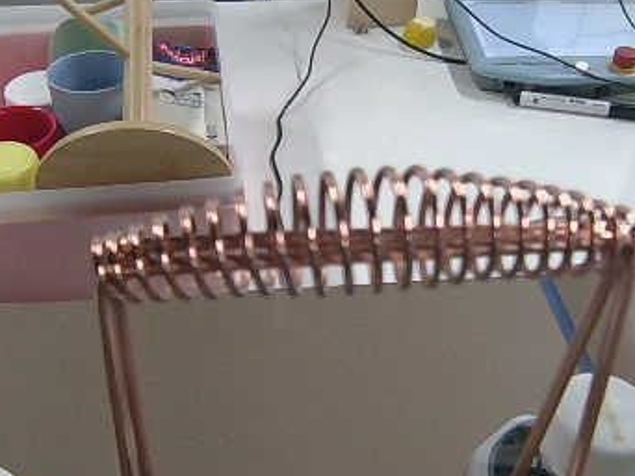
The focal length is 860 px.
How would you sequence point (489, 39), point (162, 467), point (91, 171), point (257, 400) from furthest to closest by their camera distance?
point (489, 39)
point (91, 171)
point (257, 400)
point (162, 467)

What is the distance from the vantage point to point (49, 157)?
62.3cm

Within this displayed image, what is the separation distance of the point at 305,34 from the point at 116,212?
1.774 feet

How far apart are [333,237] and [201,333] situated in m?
0.43

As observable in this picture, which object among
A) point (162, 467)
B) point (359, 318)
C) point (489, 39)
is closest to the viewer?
point (162, 467)

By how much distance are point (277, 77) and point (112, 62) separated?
0.965ft

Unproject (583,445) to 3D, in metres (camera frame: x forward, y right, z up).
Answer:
(0.175, 0.054, -0.042)

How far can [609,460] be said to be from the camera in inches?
9.29

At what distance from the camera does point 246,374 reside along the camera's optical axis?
532mm

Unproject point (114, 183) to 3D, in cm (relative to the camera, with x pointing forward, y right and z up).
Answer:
(64.6, -15.3, 4.1)

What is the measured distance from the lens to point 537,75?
0.98m

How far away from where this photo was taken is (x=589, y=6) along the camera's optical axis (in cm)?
111.9

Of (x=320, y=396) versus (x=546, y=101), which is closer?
(x=320, y=396)

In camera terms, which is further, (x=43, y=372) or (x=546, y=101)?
(x=546, y=101)

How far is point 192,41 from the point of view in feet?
2.82

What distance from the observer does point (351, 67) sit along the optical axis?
104.8 centimetres

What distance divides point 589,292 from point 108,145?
0.35 meters

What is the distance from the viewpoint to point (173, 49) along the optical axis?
85.6 centimetres

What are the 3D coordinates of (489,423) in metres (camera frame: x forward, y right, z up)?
(0.509, 0.101, -0.108)

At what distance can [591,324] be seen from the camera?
0.554ft

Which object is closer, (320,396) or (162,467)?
(162,467)

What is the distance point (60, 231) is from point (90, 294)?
0.07 meters

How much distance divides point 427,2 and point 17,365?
0.84 m
